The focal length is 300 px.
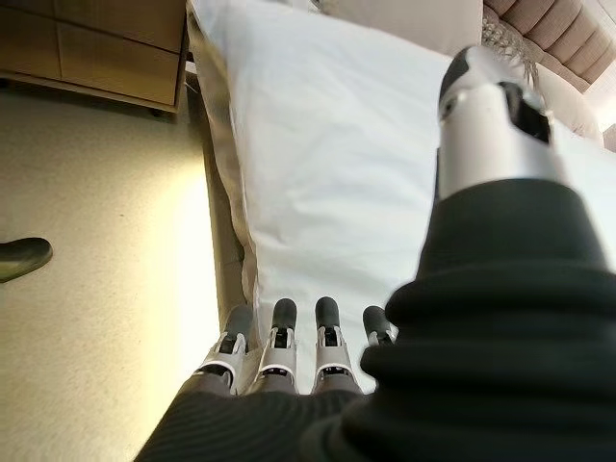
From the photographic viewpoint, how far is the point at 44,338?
41.4cm

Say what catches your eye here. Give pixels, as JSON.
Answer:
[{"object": "duvet", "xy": [328, 183]}]

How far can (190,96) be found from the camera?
2.548 ft

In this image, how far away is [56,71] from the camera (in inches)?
26.85

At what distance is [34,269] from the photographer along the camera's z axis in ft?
1.500

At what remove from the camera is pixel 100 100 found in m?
0.677

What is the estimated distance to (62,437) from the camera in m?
0.367

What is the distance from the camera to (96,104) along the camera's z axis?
669 mm

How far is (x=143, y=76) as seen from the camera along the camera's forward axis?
2.468ft
